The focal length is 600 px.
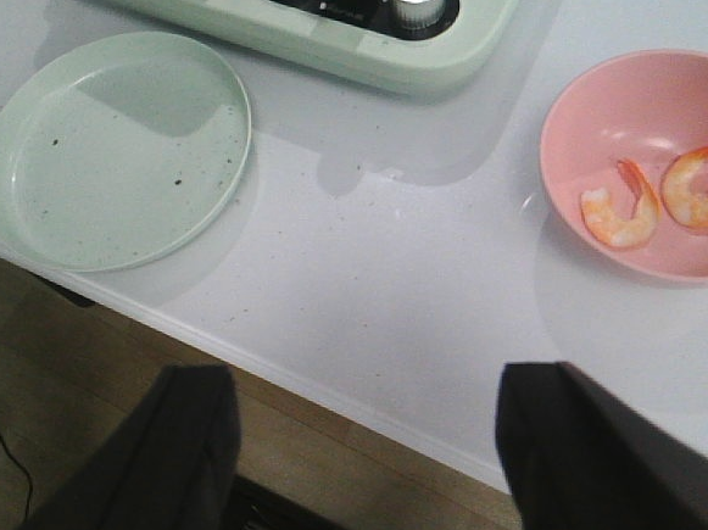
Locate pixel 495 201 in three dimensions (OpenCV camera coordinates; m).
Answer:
(0.087, -0.039, 0.370)

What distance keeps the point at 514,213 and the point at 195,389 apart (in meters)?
0.30

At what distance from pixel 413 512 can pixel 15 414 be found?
786 mm

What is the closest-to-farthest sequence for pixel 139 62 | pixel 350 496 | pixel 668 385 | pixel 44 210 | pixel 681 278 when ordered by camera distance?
pixel 681 278, pixel 668 385, pixel 44 210, pixel 139 62, pixel 350 496

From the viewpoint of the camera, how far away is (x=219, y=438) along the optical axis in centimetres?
9.8

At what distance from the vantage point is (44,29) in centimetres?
47.6

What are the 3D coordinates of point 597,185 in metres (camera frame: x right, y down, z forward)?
(0.142, -0.046, 0.350)

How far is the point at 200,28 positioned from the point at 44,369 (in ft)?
3.36

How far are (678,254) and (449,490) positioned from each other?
79.3 cm

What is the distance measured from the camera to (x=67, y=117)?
0.43m

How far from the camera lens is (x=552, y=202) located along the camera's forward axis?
0.980 ft

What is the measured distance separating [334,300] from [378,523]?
783mm

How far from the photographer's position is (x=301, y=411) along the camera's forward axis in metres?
1.11

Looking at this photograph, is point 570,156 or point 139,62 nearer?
point 570,156

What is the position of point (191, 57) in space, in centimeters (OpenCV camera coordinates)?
(-11.5, -14.8, 42.5)

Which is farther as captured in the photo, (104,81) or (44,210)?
(104,81)

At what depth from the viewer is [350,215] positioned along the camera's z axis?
37.8cm

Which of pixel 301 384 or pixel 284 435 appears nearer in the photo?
pixel 301 384

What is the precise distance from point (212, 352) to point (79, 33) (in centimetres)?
29.1

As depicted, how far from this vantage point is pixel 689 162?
343 mm

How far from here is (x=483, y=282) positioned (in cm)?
35.2

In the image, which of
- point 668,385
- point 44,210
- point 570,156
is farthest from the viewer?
point 44,210

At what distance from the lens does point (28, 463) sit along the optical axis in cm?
114.7
